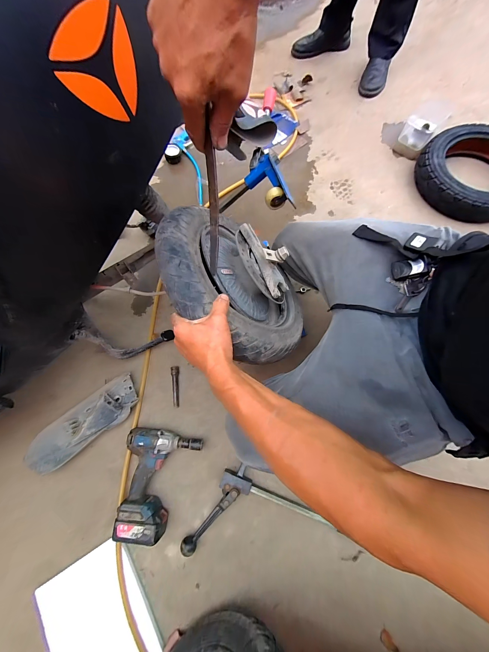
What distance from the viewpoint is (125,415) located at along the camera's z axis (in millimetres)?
705

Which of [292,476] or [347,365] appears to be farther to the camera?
[347,365]

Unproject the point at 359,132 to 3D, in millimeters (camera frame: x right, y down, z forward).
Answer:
(490, -821, 1018)

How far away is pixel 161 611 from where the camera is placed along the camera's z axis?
1.916ft

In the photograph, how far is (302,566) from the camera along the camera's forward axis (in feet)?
2.14

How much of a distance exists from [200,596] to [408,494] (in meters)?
0.68

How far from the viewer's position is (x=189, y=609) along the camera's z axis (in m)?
0.58

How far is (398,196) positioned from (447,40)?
1.02 m

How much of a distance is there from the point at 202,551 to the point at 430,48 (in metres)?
2.21

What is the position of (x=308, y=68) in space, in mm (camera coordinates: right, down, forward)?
(307, -1237, 1151)

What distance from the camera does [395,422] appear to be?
377 millimetres

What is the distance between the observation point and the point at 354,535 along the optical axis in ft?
0.69

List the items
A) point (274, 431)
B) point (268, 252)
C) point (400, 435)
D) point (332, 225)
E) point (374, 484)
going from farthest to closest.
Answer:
1. point (332, 225)
2. point (268, 252)
3. point (400, 435)
4. point (274, 431)
5. point (374, 484)

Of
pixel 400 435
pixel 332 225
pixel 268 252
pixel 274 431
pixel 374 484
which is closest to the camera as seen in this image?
pixel 374 484

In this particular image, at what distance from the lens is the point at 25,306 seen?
381 mm

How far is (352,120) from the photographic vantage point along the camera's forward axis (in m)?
1.04

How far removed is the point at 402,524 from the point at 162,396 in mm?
656

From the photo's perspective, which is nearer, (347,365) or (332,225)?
(347,365)

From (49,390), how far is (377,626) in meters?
1.13

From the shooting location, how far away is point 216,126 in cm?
26.8

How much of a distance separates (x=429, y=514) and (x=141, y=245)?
1.03 m

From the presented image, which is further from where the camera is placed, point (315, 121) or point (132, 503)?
point (315, 121)

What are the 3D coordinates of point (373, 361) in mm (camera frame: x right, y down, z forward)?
(224, 61, 417)
